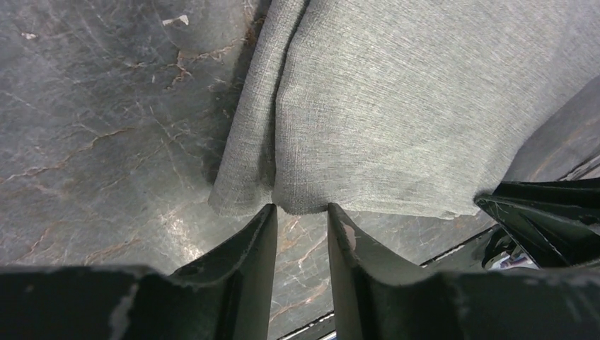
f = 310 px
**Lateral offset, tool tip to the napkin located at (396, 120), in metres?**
0.058 metres right.

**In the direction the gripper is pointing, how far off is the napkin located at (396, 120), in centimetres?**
Around 6.0 centimetres.

